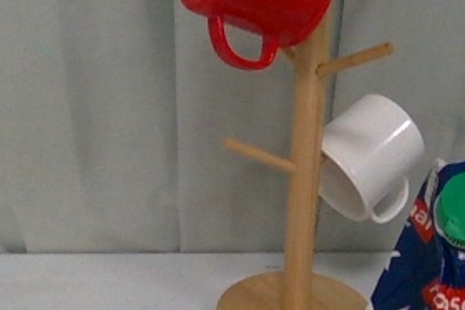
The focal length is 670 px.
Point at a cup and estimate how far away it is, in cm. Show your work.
Location: (374, 143)
Edges: (349, 218), (387, 98)
Apparent size = √((387 - 349)² + (218 - 98)²) = 126 px
Actual size ≈ 9.0 cm
Distance from the camera = focal length · actual size / apparent size = 670 · 9.0 / 126 = 47.9 cm
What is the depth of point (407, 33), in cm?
48.5
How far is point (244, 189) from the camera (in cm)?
56.8
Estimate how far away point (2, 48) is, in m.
0.483
